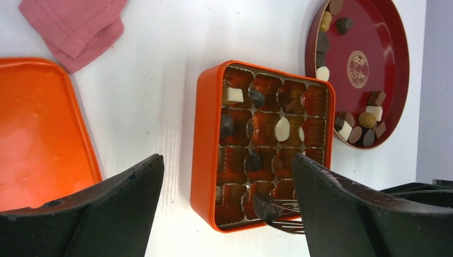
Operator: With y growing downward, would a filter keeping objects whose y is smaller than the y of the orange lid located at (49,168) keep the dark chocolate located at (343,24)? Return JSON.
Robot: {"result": "yes"}
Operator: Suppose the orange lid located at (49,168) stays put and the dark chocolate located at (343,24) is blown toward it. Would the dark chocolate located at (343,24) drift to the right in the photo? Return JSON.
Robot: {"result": "no"}
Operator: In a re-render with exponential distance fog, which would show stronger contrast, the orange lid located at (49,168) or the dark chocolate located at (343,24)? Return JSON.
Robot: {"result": "the orange lid"}
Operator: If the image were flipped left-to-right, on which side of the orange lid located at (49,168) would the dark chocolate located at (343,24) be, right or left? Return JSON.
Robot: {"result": "left"}
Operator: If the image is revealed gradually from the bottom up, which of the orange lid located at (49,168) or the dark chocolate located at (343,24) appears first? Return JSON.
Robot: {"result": "the orange lid"}
